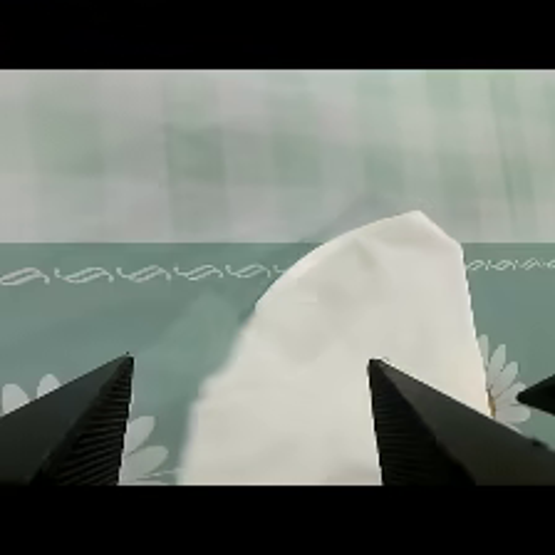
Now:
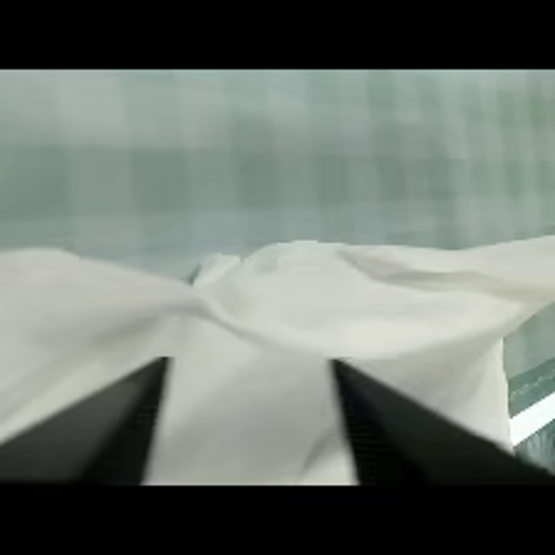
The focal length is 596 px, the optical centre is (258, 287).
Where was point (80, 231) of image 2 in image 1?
out of view
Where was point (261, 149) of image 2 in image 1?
out of view
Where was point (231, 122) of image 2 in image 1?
out of view
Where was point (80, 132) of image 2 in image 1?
out of view
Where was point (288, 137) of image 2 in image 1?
out of view
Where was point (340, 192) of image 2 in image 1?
out of view
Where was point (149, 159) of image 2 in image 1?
out of view
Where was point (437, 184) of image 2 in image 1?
out of view
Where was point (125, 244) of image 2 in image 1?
out of view
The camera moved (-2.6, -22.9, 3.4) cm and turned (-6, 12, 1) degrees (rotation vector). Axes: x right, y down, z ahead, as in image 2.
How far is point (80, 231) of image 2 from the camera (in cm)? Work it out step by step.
Same point in image 1: out of view, so can't triangulate
Depth by eye ~ 31.5 cm
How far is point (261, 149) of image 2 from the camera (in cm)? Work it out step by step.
Same point in image 1: out of view, so can't triangulate
Depth by eye ~ 40.1 cm
